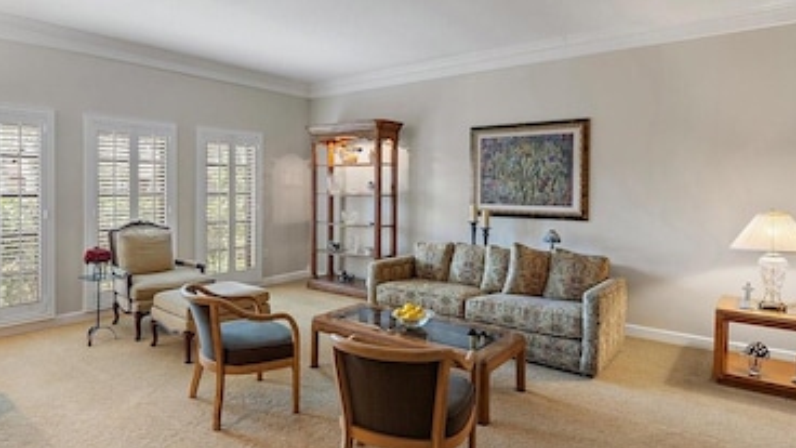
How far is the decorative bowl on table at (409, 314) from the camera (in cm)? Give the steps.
Edge pixels: (390, 315), (432, 315)
Real span: about 27.2 cm
Span in the image = 432 - 390 = 42 px
Focal length: about 530 px
Distance from the camera = focal length * real span / span in the image = 530 * 27.2 / 42 = 343.2 cm
